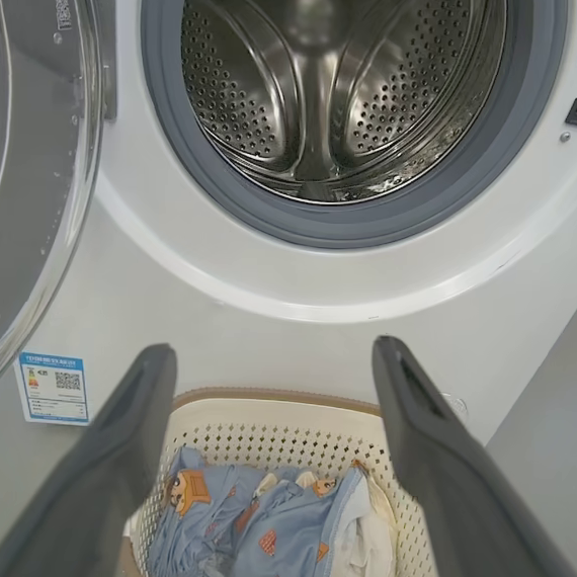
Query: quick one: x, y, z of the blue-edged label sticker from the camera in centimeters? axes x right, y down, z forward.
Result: (-24.3, 11.3, 51.4)
